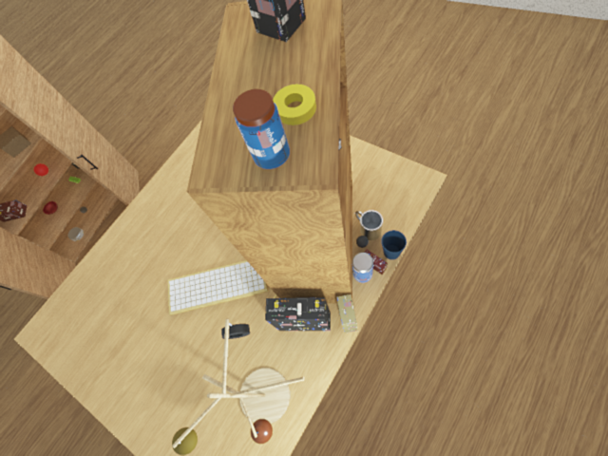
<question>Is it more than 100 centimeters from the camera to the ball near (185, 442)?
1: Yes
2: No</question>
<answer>2</answer>
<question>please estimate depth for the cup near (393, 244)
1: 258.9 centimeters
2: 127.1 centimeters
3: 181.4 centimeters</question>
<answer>2</answer>
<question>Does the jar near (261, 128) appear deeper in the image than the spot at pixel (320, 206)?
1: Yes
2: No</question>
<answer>2</answer>
